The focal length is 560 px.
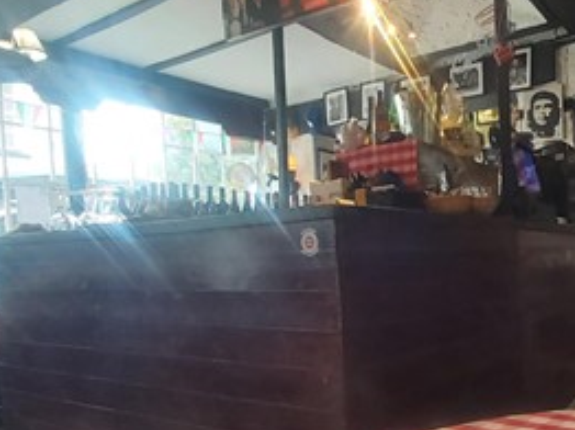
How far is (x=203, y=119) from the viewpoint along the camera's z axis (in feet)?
24.6

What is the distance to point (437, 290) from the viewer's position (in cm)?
191

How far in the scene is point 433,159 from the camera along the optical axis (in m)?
2.16

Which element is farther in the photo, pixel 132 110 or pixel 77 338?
pixel 132 110

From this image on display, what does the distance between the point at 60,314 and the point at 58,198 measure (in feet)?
1.97

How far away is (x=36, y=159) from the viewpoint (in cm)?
698

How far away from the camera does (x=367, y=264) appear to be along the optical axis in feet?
5.47

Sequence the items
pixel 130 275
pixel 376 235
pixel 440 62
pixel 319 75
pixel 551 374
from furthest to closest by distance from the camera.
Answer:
1. pixel 319 75
2. pixel 440 62
3. pixel 551 374
4. pixel 130 275
5. pixel 376 235

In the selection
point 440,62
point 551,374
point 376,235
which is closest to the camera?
point 376,235

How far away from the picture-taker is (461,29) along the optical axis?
5143 millimetres

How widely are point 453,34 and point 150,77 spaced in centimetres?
340

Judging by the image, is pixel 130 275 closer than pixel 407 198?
No

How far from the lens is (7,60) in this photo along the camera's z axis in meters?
4.64

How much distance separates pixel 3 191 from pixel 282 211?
5.64 meters

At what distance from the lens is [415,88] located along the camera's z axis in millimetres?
2448

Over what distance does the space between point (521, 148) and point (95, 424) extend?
8.03ft

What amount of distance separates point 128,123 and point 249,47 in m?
1.72

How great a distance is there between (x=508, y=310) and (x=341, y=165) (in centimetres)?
97

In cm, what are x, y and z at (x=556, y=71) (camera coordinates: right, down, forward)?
(266, -143, 523)

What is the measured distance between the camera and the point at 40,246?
2.70 meters

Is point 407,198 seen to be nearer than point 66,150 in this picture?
Yes

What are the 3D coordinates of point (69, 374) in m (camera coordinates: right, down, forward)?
(-0.87, 0.69, 2.59)

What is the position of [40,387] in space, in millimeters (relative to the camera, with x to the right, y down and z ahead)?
(-1043, 788, 2756)
